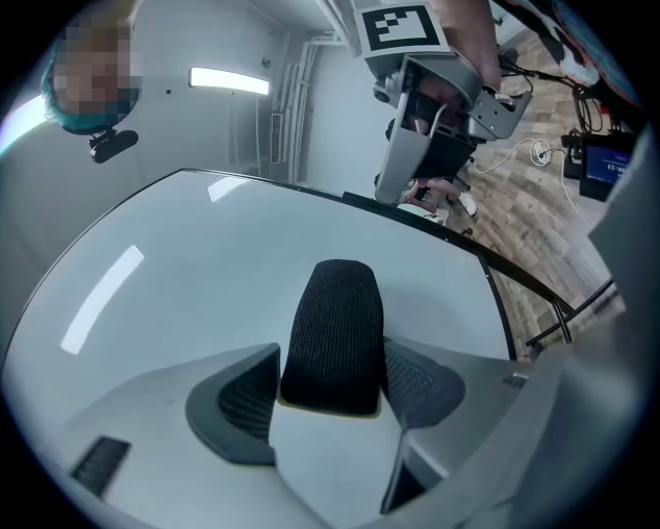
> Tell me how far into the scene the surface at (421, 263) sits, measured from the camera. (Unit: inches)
About 8.1 inches from the camera.
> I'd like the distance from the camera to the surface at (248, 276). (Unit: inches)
5.9 inches or so.
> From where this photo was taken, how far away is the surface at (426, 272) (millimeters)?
196 millimeters.
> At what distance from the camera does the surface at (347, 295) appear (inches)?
Roughly 4.9 inches from the viewpoint.
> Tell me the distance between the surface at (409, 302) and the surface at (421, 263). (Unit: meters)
About 0.077 meters.
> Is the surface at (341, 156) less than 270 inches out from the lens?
Yes.
